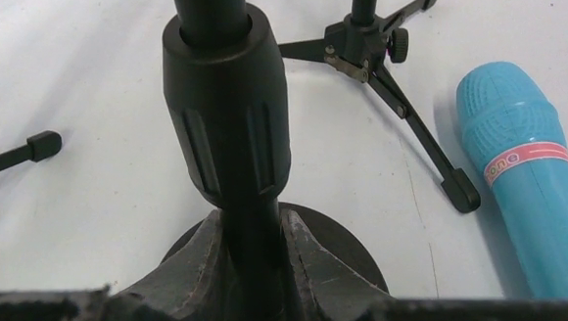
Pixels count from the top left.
[request] For the point at <134, 159> and the point at <173, 113>, whose distance to the camera is larger?
[reply] the point at <134, 159>
[request] For the point at <557, 239> and the point at <1, 134>, whose distance to the camera is larger?
[reply] the point at <1, 134>
[request] For the point at <539, 199> and the point at <91, 75>, whose distance to the camera is larger?
[reply] the point at <91, 75>
[request] From the camera, how far is the point at <560, 8>?
[reply] 34.8 centimetres
[request] Tell me the distance between the point at <560, 8> and the point at <134, 159>.
[reply] 34.5 centimetres
